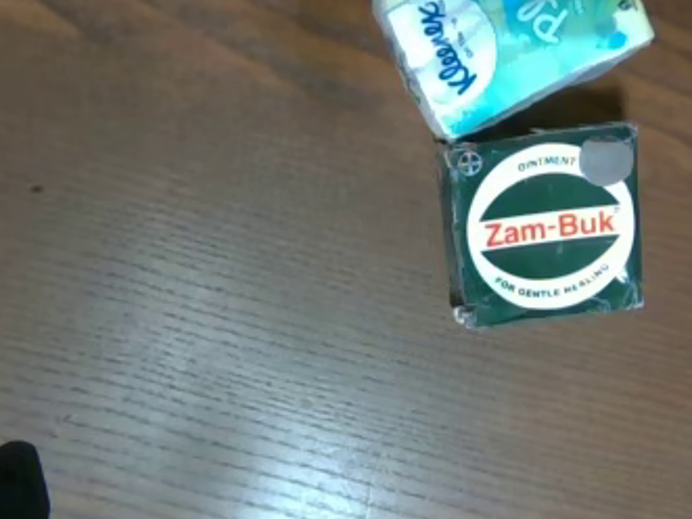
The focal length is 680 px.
[request] In a left-right mirrored copy of this photo, which side shows the teal tissue pack at pixel (513, 15), left or right?
[reply] left
[request] To centre the green Zam-Buk box at pixel (540, 191), which direction would be productive to pan, left or right?
[reply] right
